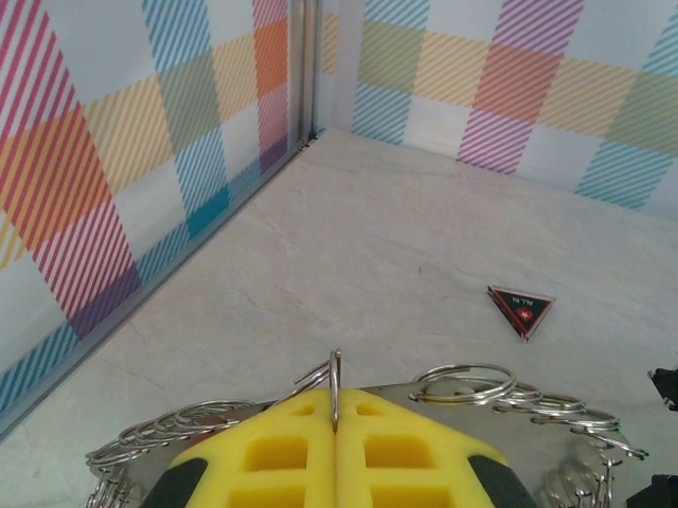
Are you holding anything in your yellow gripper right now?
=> No object can be seen held in the yellow gripper; only its own metal rings are at the tip.
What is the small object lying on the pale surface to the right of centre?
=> It is a small dark triangular piece with a reddish edge and a red mark in its middle.
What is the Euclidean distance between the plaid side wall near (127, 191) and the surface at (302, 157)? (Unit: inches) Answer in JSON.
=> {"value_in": 10.7}
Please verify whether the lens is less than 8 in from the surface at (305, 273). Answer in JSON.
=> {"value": false}
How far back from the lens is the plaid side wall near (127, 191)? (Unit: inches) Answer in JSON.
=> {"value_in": 15.8}
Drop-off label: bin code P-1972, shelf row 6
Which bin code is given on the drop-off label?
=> P-1972
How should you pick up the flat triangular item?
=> Grip it gently by its edges.
